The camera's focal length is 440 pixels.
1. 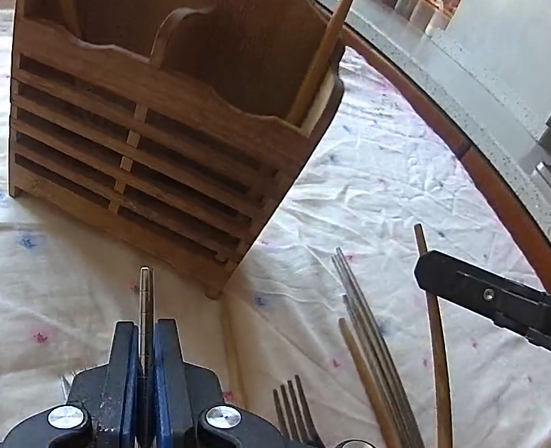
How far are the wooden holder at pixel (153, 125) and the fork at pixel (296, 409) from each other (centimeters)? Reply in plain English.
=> It's about 16.0 centimetres.
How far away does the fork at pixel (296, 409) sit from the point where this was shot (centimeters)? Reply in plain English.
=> I'd say 22.0 centimetres.
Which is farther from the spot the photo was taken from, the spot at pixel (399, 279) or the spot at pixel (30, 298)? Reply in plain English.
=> The spot at pixel (399, 279).
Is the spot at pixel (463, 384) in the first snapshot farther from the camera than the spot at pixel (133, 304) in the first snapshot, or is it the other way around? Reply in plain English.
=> The spot at pixel (463, 384) in the first snapshot, by depth.
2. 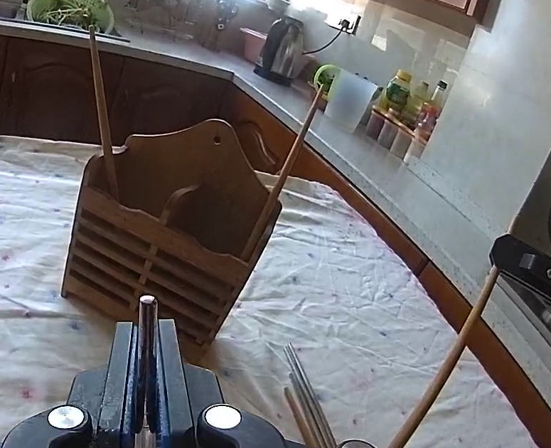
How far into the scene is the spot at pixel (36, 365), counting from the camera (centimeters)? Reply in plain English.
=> 27.9 centimetres from the camera.
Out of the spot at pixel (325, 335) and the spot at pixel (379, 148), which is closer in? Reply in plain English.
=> The spot at pixel (325, 335) is closer.
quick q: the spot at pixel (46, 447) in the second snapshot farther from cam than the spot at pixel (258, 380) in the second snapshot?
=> No.
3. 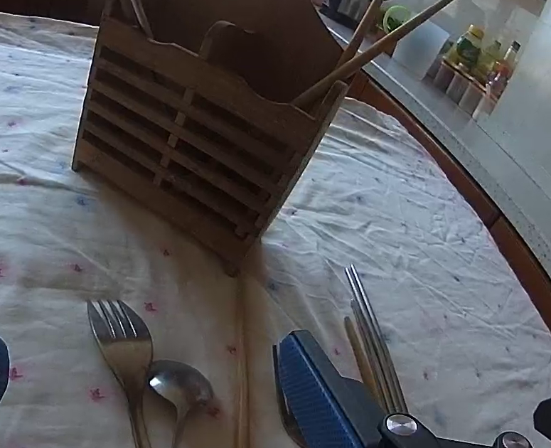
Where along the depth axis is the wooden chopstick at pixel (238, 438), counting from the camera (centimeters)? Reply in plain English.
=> Roughly 19.5 centimetres.
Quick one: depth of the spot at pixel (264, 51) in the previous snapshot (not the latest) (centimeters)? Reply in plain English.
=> Looks like 144.4 centimetres.
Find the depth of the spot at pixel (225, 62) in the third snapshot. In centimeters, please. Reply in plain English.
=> Close to 24.0 centimetres.
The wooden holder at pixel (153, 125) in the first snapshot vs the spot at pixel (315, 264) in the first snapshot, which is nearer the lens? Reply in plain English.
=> Should be the wooden holder at pixel (153, 125) in the first snapshot.
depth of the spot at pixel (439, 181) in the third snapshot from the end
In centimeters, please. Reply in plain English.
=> Depth: 50.9 centimetres.
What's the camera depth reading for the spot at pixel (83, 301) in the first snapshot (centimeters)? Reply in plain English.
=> Close to 20.4 centimetres.
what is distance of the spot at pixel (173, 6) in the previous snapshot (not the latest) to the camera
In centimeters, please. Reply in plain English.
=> Somewhere near 149.7 centimetres.
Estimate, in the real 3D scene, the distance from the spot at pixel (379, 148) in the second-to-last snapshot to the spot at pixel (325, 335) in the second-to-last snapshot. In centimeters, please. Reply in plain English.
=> Straight line: 85.3 centimetres.
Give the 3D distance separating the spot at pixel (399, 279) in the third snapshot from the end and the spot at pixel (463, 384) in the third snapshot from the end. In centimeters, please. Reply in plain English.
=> That's roughly 10.0 centimetres.
